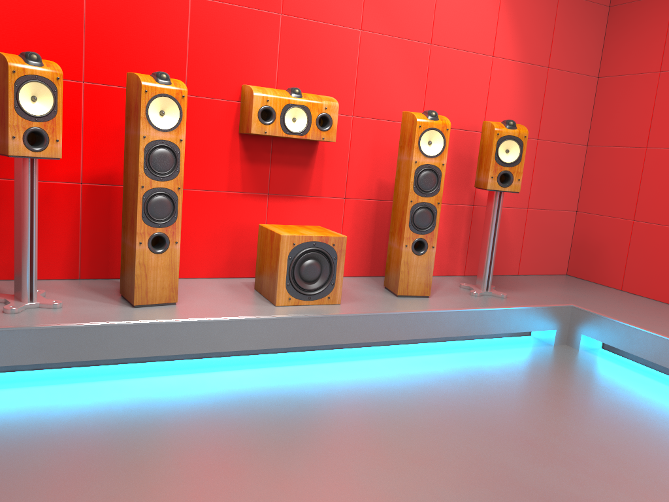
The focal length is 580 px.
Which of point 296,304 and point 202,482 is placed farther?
point 296,304

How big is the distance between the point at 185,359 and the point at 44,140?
3.73ft

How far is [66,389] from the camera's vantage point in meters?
2.30

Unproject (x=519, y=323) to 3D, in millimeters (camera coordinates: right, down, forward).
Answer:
(1068, 420, 3339)

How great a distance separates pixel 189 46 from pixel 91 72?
51 centimetres

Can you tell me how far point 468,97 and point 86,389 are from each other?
9.48ft

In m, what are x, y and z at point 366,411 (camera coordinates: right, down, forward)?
(0.13, 0.65, 2.35)

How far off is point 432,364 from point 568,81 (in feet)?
8.12

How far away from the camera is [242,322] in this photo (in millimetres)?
2610

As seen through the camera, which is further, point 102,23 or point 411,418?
point 102,23

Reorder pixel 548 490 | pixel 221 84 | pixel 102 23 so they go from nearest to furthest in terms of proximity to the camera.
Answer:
pixel 548 490, pixel 102 23, pixel 221 84

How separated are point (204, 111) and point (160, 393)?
155 cm

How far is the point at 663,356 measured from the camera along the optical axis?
297cm

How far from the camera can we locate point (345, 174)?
11.7ft

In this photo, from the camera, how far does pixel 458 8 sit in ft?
12.1

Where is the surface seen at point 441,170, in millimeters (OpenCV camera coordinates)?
(592, -447, 3210)

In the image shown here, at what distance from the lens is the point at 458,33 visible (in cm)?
372

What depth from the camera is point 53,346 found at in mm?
2288

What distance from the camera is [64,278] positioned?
2993mm

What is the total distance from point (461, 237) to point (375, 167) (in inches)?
33.8

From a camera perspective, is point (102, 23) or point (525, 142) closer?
point (102, 23)

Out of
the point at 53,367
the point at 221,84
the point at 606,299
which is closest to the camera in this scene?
the point at 53,367

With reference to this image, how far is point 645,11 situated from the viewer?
3957 millimetres
